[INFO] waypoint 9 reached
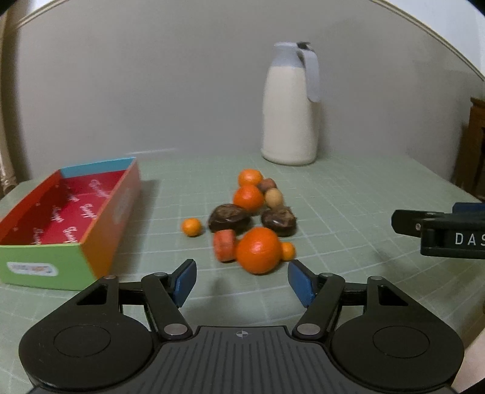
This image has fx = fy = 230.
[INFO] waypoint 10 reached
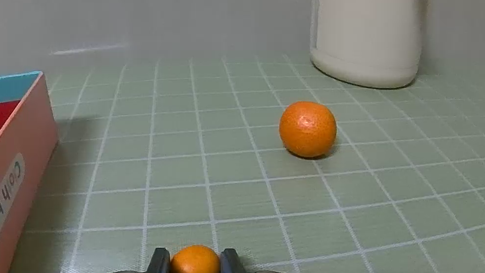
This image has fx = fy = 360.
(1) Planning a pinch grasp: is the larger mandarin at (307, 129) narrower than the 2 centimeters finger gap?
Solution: no
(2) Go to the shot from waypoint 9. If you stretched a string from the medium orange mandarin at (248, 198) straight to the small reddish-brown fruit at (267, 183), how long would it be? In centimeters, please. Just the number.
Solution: 5.6
